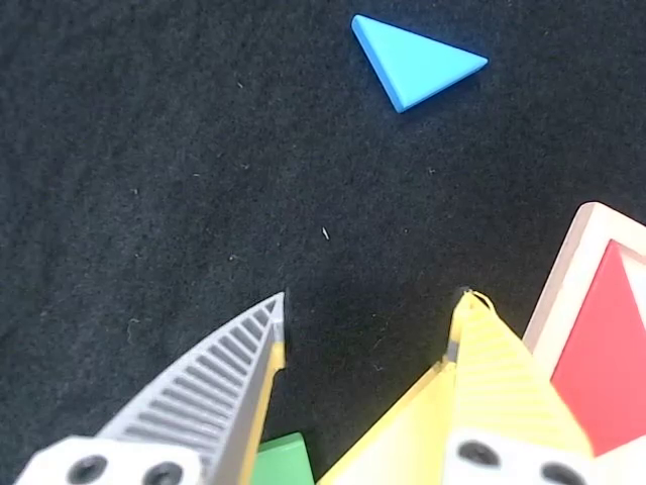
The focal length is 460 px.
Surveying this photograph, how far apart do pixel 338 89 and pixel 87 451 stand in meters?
0.125

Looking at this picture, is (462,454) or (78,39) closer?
(462,454)

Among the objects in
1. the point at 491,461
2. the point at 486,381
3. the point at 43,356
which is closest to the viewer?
the point at 491,461

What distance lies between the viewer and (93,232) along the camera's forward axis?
14.5 cm

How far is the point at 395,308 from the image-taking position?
15.5 centimetres

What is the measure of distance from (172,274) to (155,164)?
0.036 metres

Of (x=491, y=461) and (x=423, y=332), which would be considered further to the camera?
(x=423, y=332)

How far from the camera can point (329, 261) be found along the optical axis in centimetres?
15.3

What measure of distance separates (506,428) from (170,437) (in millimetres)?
60

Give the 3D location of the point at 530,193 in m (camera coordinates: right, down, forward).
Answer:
(0.077, -0.015, 0.162)

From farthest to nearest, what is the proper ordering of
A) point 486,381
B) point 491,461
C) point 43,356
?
point 43,356
point 486,381
point 491,461

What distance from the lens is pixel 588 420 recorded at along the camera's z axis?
0.501ft

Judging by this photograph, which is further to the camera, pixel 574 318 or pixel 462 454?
pixel 574 318

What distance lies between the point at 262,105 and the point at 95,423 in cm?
11.4

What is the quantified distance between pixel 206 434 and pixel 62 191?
0.099 meters

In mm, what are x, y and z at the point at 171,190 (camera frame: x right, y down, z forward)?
(-45, -15, 148)

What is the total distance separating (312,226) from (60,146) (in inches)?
3.28

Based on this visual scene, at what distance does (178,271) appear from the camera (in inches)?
5.80

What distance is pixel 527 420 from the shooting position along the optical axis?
0.278 feet

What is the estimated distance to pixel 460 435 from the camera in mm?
75

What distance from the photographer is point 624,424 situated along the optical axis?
0.154m

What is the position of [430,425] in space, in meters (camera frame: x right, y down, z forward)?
(0.038, 0.061, 0.148)

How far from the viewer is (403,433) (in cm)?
14.8
